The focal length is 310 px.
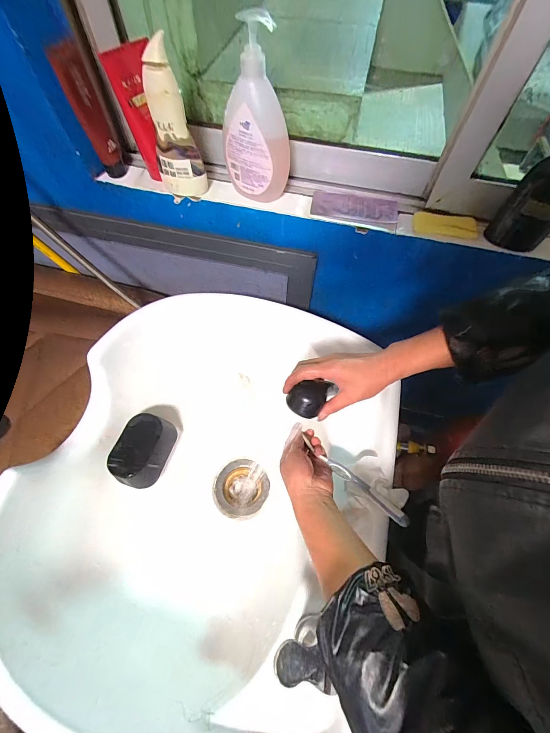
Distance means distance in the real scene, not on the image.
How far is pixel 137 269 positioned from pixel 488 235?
2.237 ft

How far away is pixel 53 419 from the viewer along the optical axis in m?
0.57

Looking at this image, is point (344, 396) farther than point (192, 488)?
No

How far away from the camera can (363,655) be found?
0.690ft

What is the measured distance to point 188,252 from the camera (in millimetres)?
599

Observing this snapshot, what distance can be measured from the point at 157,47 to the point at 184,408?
556 millimetres

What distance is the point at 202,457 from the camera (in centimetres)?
64.3

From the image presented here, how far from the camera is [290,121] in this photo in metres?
0.50

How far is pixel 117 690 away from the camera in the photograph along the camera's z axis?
358mm

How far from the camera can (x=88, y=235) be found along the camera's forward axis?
629 mm

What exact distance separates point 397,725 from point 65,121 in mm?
759

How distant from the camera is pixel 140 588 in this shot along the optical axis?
474mm

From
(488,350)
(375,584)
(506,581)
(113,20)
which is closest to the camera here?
(506,581)

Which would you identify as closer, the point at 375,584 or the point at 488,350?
the point at 375,584

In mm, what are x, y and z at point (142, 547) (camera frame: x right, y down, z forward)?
(-223, 305, 519)

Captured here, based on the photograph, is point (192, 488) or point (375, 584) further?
point (192, 488)

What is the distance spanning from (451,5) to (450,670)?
2973 mm

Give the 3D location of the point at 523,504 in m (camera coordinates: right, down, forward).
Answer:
(0.141, 0.078, 0.174)

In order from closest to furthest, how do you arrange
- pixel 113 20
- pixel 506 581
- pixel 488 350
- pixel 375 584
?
pixel 506 581 → pixel 375 584 → pixel 488 350 → pixel 113 20

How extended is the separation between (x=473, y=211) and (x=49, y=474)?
2.590 feet

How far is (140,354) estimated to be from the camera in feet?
1.89

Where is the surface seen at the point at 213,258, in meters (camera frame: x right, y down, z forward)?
(-0.119, -0.209, 0.595)

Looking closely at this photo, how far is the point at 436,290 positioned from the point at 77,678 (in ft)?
2.42
